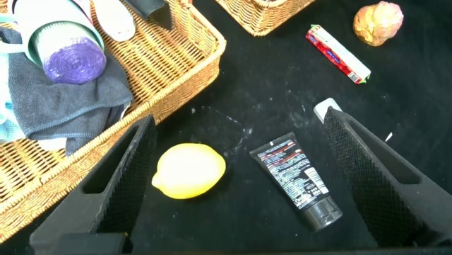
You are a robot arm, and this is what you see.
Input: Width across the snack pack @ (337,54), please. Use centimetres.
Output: Maybe 3.2 centimetres.
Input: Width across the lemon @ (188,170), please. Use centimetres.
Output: Maybe 6.8 centimetres.
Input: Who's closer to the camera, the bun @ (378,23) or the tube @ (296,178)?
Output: The tube is in front.
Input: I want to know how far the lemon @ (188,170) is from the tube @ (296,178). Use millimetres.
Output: Looks like 141 millimetres.
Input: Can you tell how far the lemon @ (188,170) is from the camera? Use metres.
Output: Its depth is about 0.259 metres.
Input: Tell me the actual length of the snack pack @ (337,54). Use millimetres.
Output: Maybe 131 millimetres.
